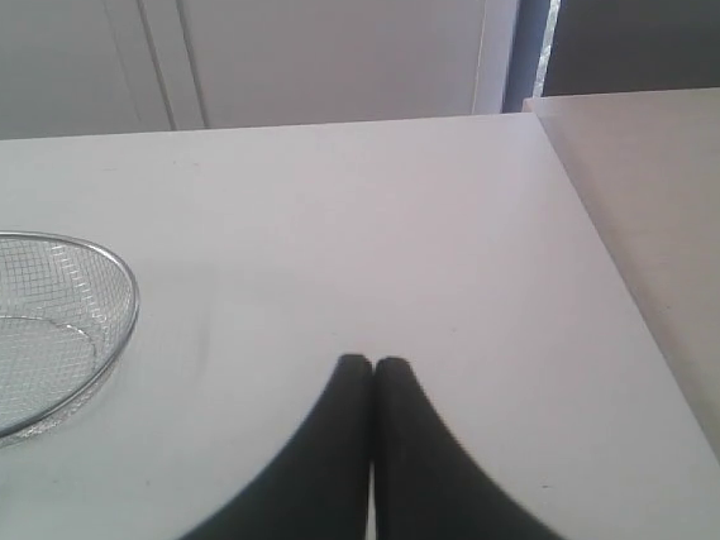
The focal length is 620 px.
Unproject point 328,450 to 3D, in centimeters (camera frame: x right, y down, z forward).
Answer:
(-0.4, 2.3, 8.1)

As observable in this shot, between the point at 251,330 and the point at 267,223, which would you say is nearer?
the point at 251,330

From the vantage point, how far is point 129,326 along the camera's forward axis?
0.468 m

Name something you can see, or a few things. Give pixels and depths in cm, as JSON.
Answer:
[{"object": "basket", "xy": [130, 302], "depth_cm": 50.1}]

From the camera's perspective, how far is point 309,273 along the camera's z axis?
0.584m

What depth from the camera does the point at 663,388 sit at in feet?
1.572

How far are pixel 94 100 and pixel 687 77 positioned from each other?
2.934ft

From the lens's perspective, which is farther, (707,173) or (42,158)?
(42,158)

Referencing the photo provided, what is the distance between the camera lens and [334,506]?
69 mm

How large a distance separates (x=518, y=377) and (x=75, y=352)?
36.4cm

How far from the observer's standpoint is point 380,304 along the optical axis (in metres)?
0.553

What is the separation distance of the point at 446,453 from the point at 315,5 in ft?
2.790

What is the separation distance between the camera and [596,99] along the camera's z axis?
780 millimetres

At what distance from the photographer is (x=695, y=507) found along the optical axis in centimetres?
41.7

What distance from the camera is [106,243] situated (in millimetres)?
627

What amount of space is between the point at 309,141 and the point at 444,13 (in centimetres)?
29.3

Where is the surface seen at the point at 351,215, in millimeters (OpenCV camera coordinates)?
(-9, -56, 637)

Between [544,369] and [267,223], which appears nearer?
[544,369]
